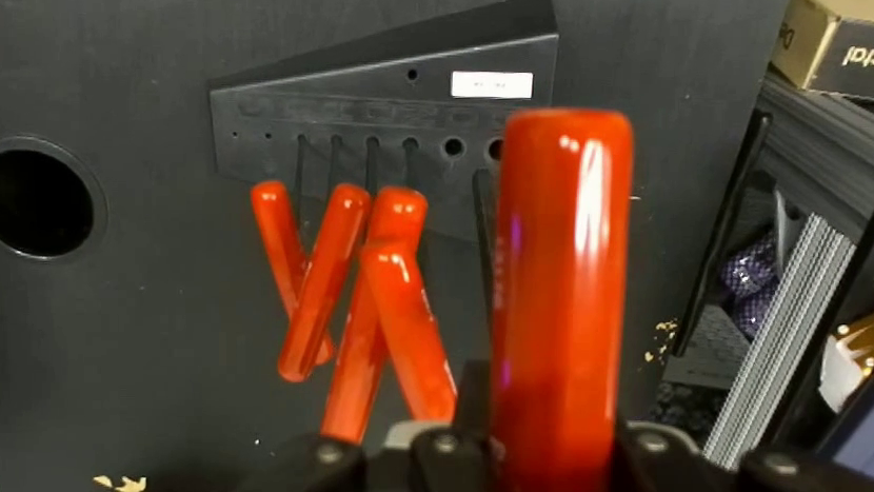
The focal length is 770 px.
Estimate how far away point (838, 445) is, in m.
0.429
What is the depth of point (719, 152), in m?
0.476
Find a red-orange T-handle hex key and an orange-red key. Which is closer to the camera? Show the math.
Red-orange T-handle hex key: at (560, 261), depth ≈ 12.1 cm
Orange-red key: at (350, 200), depth ≈ 25.5 cm
Depths: 12.1 < 25.5
Answer: red-orange T-handle hex key
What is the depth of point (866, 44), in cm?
51.9
